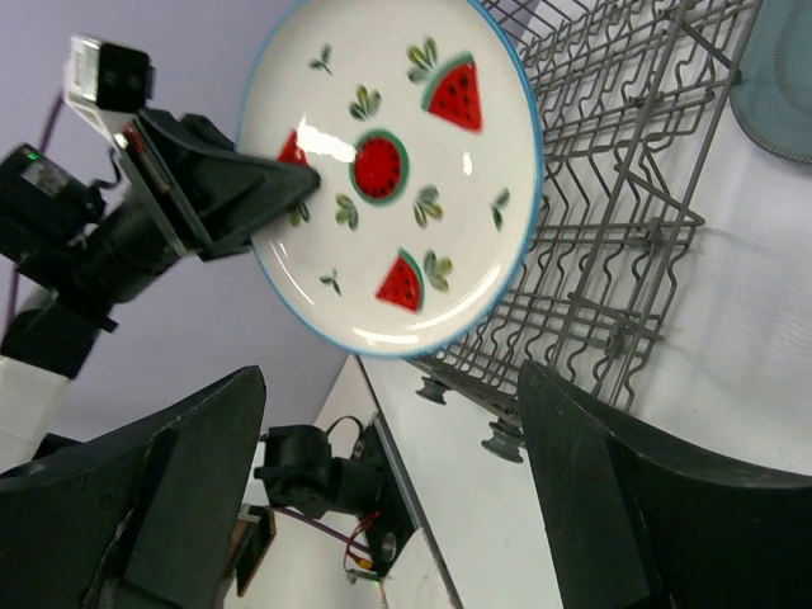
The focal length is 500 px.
- If you want to line up with the rack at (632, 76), is it a left or a right move?
- Relative to the end effector, the rack falls on the right.
- Say whether the plate at (401, 98) is less than 310 mm from the pincer tips. Yes or no?
- Yes.
- Teleop check — nudging the hand 570 mm forward, would it still be short of the rack? Yes or no?
- No.
